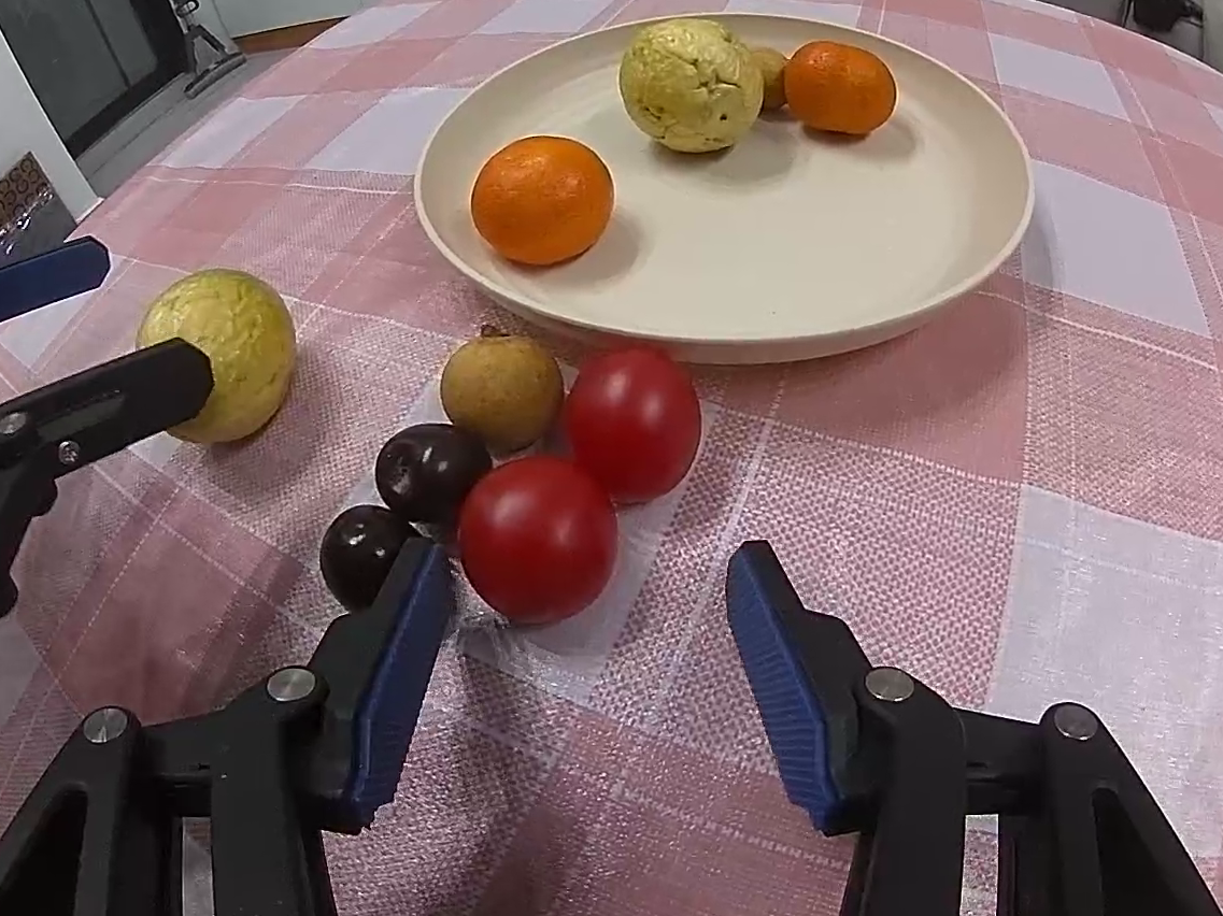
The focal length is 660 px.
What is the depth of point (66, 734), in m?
0.121
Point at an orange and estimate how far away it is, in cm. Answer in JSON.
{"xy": [544, 195], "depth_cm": 17.2}
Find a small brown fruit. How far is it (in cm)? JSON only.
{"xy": [502, 388], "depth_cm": 14.2}
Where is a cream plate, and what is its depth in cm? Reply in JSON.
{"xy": [796, 243], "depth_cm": 18.3}
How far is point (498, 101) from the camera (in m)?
0.235
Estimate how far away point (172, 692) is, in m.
0.128
